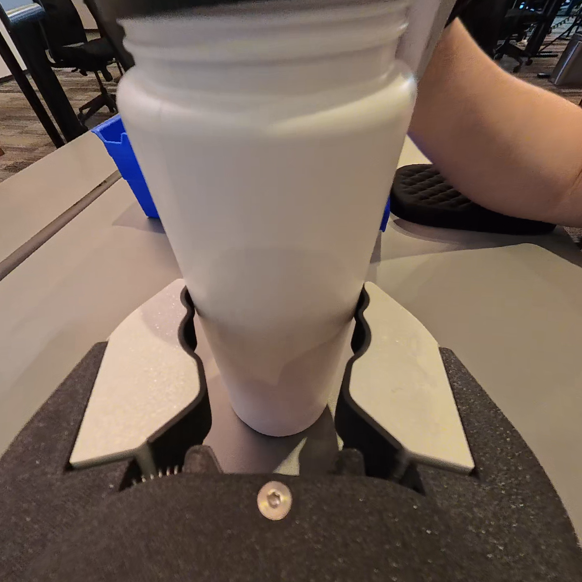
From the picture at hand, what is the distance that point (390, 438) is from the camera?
64 millimetres

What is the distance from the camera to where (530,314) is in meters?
0.257

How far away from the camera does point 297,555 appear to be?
1.66 inches

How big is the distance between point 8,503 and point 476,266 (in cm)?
34.9

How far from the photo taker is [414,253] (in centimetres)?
31.1

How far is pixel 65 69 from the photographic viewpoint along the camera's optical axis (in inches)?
159.39

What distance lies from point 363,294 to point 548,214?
11.31 inches

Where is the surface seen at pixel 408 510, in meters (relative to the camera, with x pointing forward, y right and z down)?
(0.048, 0.020, 0.037)

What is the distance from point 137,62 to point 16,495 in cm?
8.4

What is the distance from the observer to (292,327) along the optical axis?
96 millimetres

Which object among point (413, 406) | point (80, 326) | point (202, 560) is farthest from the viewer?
point (80, 326)

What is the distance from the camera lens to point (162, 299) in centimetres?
10.6

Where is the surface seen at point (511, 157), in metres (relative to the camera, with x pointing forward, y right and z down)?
(0.248, 0.181, -0.109)

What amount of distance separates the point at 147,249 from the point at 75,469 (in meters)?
0.298

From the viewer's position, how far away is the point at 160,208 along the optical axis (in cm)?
7.7

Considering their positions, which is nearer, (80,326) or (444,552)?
(444,552)

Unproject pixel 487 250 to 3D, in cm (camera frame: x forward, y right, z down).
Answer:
(31.3, 20.6, -4.1)

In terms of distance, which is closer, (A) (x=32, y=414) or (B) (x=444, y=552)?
(B) (x=444, y=552)

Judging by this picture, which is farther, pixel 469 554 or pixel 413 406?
pixel 413 406

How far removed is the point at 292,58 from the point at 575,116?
31.8cm

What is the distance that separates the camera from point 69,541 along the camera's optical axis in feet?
0.136

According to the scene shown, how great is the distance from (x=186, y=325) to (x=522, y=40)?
582.8 cm

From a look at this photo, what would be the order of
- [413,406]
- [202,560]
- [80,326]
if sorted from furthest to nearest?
[80,326] → [413,406] → [202,560]
